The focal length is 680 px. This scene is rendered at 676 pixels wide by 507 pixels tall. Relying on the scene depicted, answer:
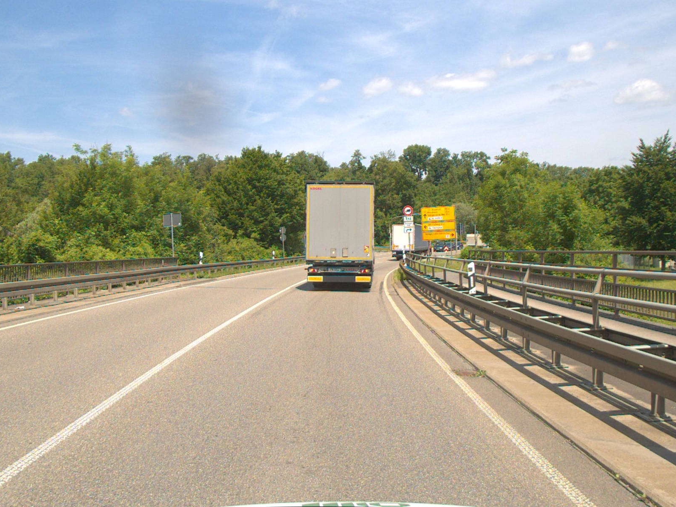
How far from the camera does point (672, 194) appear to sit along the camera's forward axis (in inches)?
2681

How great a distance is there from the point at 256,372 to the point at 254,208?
5495 cm

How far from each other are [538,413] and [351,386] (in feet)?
7.09

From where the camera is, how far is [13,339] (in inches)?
442

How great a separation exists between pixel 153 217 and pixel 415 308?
79.4 ft

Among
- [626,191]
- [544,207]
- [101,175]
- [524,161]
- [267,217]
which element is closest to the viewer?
[544,207]

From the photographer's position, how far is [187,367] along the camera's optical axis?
882 centimetres

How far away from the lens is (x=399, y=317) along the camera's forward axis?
619 inches

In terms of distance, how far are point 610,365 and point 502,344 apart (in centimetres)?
447

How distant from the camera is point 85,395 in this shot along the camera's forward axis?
23.3 feet

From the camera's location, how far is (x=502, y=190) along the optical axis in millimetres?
35540

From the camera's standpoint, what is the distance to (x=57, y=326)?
13147 millimetres

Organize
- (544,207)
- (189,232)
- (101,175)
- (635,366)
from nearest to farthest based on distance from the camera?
1. (635,366)
2. (544,207)
3. (101,175)
4. (189,232)

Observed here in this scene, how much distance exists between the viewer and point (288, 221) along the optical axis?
6751 cm

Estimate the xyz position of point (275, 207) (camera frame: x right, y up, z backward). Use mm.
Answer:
(-6141, 4282, -66355)

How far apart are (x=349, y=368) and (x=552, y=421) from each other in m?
3.28

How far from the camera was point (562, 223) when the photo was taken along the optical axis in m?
29.0

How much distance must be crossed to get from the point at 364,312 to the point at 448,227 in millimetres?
45404

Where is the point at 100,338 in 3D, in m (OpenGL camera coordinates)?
(-4.05, -1.38, -11.51)

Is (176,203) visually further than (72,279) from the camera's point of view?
Yes

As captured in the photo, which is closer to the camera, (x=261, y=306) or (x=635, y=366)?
(x=635, y=366)

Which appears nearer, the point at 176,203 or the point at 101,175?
the point at 101,175

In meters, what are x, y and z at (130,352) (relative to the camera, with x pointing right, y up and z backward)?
(-3.10, -1.41, -10.11)
